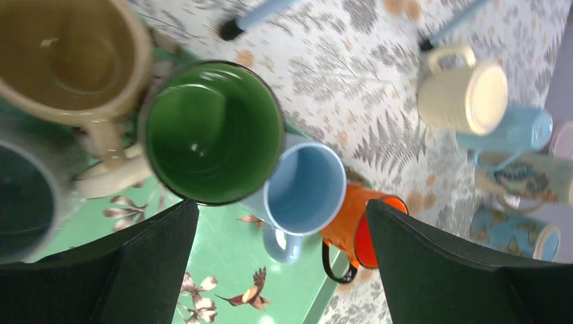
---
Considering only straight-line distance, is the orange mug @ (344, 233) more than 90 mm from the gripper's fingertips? yes
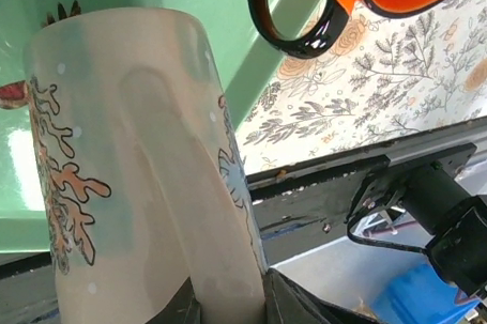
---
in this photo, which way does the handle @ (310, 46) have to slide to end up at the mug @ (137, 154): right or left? left
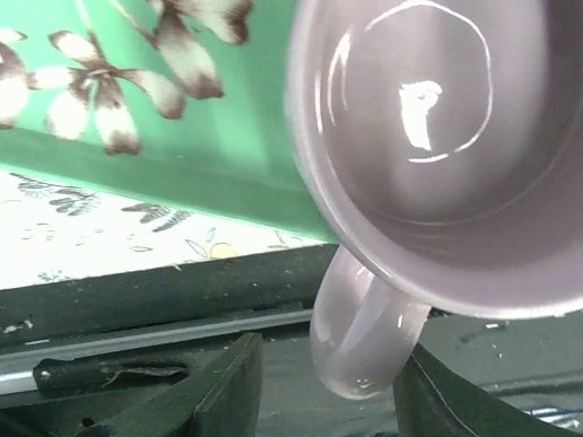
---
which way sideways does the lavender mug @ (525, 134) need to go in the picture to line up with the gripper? left
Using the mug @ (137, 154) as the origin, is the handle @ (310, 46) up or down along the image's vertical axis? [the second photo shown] up
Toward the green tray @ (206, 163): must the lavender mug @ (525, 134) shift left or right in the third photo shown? left
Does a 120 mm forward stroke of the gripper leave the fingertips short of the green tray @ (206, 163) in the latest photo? no
